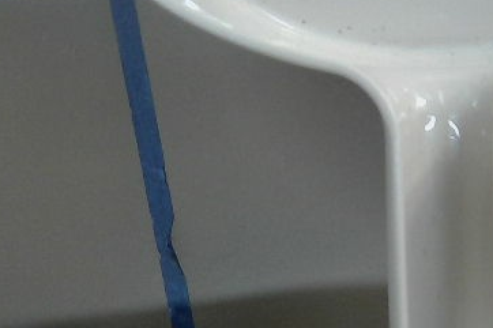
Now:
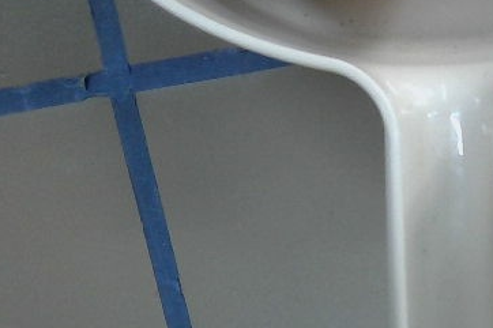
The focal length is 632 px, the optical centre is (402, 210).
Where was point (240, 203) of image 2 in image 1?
[228, 95]
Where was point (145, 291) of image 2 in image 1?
[130, 178]
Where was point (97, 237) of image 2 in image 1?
[86, 122]
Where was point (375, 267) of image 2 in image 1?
[353, 163]
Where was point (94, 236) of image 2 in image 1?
[83, 121]
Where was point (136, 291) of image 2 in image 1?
[122, 178]
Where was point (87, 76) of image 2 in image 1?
out of view
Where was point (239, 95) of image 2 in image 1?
out of view
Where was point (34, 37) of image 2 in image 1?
out of view
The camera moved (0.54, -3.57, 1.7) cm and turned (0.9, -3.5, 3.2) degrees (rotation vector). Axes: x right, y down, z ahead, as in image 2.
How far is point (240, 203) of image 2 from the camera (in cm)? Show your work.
Match in image 1: (228, 95)
Lens distortion: small
Without the rotation = (228, 95) rotated by (-0.9, 3.5, -3.2) degrees = (264, 116)
Shift in y = 116 − 203 = -87 px
Pixels from centre = 116 − 210 = -94 px
Depth = (focal length × move down − pixels from centre × move ahead) / shift = (632 × (-3.57) − (-94) × 1.7) / (-87) = (-2256.24 − (-159.8)) / (-87) = -2096.44 / (-87) = 24.1 cm
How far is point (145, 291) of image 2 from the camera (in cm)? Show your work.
Match in image 1: (130, 178)
Lens distortion: small
Without the rotation = (130, 178) rotated by (-0.9, 3.5, -3.2) degrees = (174, 202)
Shift in y = 202 − 291 = -89 px
Pixels from centre = 202 − 210 = -8 px
Depth = (focal length × move down − pixels from centre × move ahead) / shift = (632 × (-3.57) − (-8) × 1.7) / (-89) = (-2256.24 − (-13.6)) / (-89) = -2242.64 / (-89) = 25.2 cm
